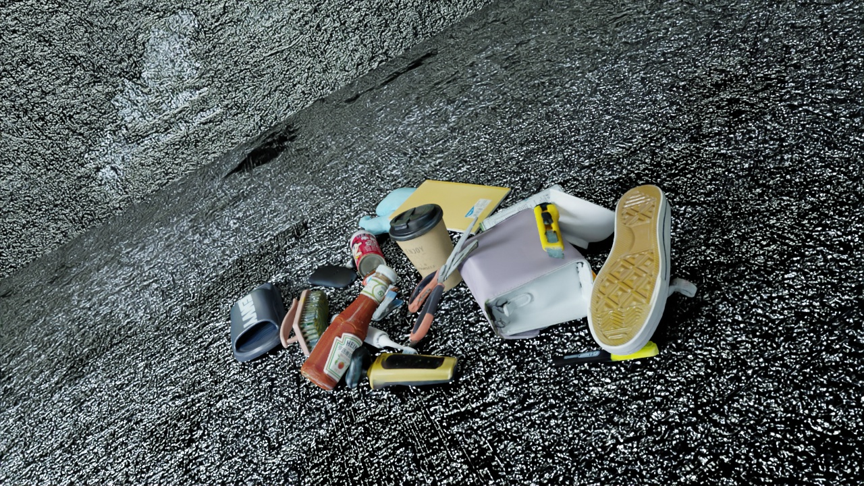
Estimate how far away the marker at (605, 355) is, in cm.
71.8
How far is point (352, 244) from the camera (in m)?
1.287
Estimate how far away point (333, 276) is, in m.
1.205
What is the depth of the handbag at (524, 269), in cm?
85.2
